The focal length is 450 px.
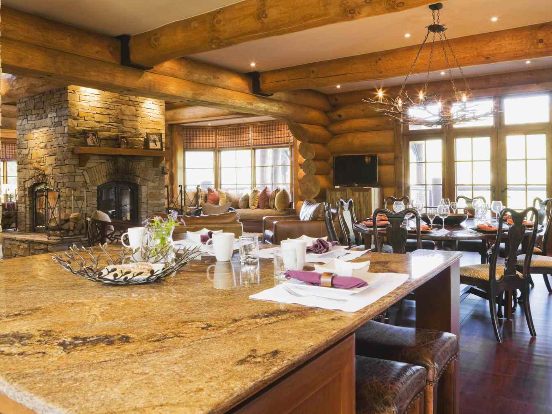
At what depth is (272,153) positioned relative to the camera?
35.9 feet

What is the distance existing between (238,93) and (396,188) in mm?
3451

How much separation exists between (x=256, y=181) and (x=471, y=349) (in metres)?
8.44

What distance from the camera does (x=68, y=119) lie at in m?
7.07

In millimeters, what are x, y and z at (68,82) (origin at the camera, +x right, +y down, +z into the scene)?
(-2221, -1335, 4912)

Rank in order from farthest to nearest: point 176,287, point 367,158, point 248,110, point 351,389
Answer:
point 367,158
point 248,110
point 176,287
point 351,389

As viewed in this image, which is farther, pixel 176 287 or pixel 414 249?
pixel 414 249

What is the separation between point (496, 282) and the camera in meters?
3.39

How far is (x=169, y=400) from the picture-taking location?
2.19 ft

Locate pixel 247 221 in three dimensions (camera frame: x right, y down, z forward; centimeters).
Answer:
(-60, 31, 963)

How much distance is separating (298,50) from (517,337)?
13.6 feet

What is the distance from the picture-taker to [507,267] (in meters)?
3.42

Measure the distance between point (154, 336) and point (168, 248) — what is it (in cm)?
76

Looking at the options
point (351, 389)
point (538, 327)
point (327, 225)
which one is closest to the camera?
point (351, 389)

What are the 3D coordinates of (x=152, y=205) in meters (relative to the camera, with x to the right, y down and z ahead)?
(-2.23, -0.02, 8.26)

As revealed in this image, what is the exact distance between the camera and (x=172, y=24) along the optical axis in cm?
469

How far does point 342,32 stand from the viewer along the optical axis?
511 cm

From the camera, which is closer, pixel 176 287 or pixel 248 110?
pixel 176 287

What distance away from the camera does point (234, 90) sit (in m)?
6.69

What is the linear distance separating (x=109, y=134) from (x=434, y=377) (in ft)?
23.4

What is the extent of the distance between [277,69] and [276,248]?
525cm

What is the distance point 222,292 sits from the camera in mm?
1320
